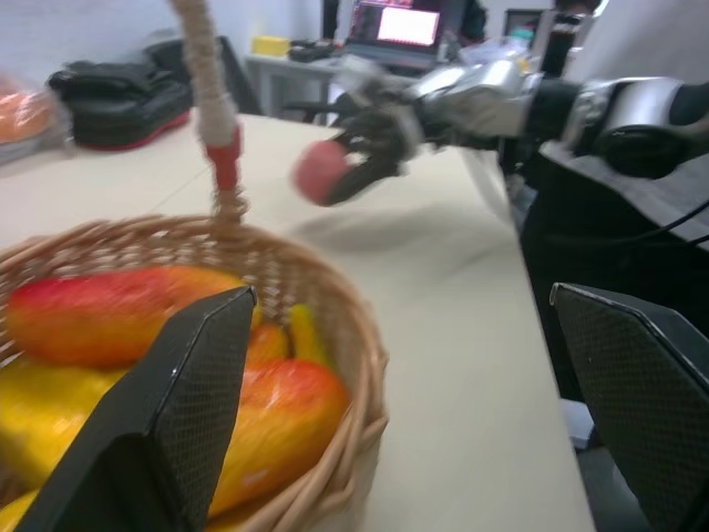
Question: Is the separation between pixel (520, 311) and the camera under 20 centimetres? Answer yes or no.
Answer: No

